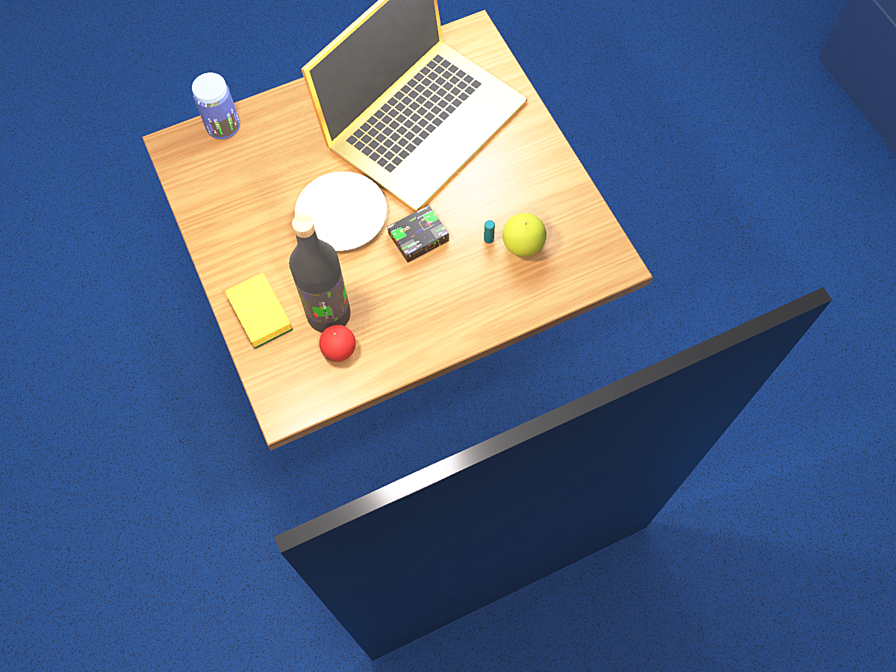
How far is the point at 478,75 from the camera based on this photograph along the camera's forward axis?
71.72 inches

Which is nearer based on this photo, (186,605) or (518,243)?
(518,243)

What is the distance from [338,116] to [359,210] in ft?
0.586

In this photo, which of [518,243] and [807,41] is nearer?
[518,243]

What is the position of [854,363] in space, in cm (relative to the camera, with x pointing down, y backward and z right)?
(7.2, -252.1, 107.9)

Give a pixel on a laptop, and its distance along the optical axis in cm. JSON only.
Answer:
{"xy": [405, 101], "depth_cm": 179.7}

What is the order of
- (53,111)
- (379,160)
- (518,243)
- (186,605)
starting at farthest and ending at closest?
(53,111) > (186,605) > (379,160) > (518,243)

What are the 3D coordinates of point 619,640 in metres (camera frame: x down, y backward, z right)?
(0.718, -2.239, 0.404)

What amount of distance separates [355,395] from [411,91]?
24.27 inches

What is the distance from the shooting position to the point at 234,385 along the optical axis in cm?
251.0

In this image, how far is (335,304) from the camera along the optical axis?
1533 mm

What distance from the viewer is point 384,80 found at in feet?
5.819

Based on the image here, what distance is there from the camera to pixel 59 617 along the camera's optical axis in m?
2.272

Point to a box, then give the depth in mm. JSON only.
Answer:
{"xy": [418, 234], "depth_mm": 1664}

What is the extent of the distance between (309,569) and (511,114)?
970 mm

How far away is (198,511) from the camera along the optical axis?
2.373 meters

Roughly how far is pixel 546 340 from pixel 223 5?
1534mm

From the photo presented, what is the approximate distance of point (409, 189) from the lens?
5.636ft

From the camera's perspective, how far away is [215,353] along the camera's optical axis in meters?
2.548
